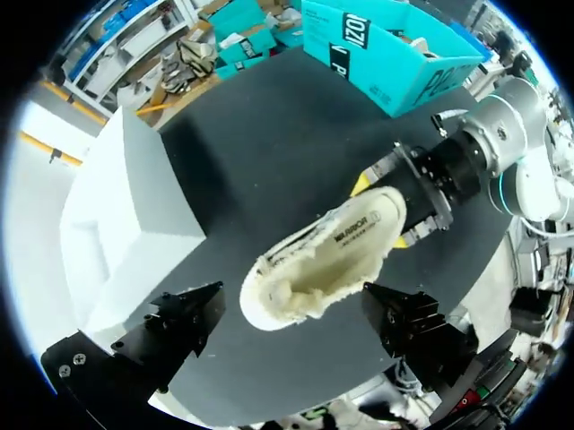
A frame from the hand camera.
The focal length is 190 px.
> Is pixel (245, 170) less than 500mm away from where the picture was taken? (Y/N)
Y
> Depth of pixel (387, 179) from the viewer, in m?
0.271m
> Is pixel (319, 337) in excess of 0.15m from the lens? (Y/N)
Y
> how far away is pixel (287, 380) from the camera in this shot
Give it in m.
0.244m
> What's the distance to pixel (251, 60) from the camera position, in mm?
878mm
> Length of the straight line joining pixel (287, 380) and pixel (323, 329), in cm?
12.7cm
